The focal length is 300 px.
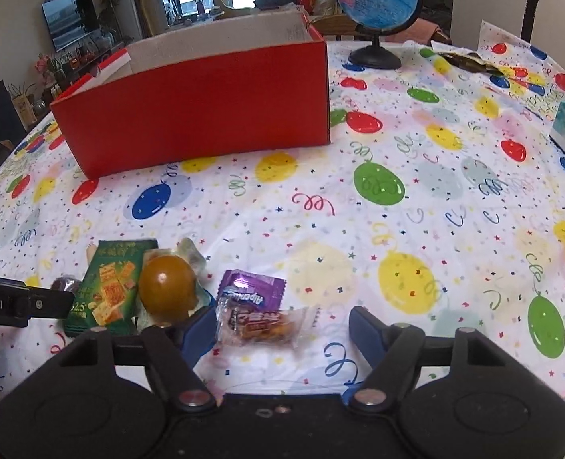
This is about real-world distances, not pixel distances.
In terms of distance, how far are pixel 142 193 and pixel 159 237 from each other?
6.8 centimetres

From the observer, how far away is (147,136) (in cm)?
26.3

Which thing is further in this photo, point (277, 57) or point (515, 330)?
point (277, 57)

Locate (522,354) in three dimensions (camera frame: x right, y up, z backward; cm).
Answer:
(15.3, -7.7, -13.1)

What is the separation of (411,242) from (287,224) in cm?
9.2

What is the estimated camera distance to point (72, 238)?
0.776 feet

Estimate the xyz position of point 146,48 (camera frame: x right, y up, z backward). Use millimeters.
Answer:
(-207, 280, -361)

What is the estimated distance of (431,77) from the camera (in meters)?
0.404

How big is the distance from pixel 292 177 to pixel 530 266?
0.213m

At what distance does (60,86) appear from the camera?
2198 mm

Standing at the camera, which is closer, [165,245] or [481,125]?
[165,245]

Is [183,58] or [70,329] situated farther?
[183,58]

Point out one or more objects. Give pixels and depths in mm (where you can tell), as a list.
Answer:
- dark crumpled wrapper (469, 61): 437 mm
- clear-wrapped brown snack (258, 323)
- purple candy packet (252, 289): 179 mm

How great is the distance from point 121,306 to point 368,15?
495mm

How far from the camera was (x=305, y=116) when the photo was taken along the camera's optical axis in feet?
0.843

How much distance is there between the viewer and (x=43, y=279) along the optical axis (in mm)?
206

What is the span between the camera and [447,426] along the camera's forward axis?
0.041m

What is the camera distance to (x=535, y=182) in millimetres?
229
